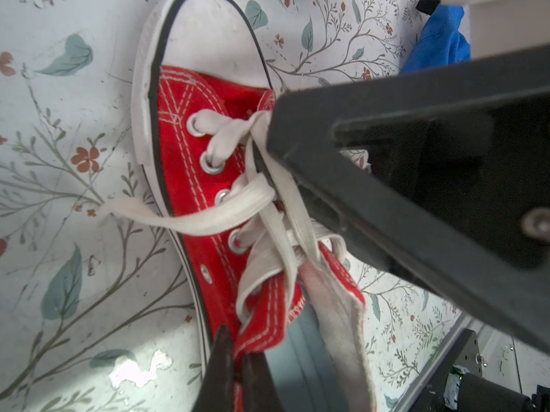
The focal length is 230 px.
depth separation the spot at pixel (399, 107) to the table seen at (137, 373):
0.049 m
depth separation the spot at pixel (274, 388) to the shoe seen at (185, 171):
0.028 m
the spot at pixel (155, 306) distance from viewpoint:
0.116 m
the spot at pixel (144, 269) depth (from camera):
0.114 m
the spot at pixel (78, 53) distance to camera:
0.101 m
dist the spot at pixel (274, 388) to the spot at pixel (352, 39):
0.294 m
